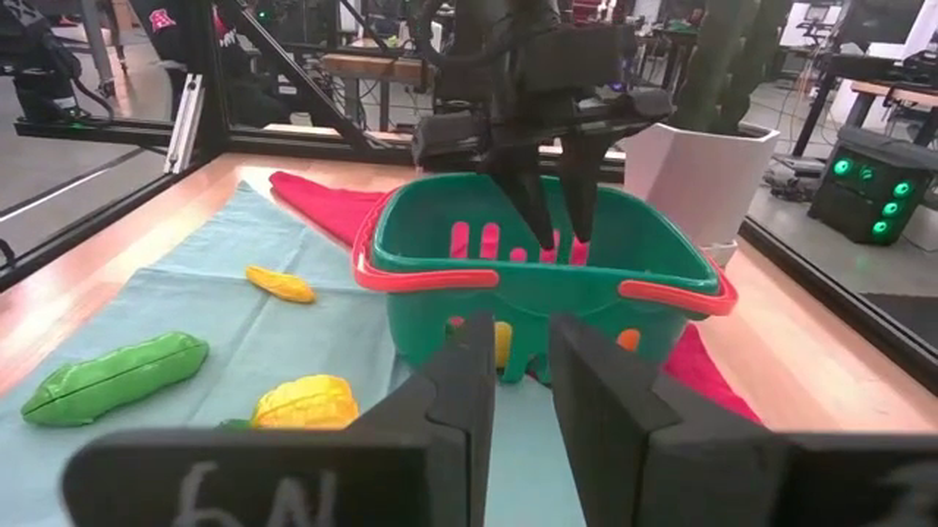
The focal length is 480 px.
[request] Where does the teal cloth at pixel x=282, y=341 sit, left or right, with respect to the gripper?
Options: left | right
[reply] left
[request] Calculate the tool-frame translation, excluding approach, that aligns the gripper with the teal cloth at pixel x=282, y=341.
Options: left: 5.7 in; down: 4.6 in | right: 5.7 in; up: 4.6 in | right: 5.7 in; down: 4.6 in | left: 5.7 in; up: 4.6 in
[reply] left: 5.7 in; down: 4.6 in
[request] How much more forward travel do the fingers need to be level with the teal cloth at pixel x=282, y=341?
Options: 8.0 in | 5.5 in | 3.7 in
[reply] 8.0 in
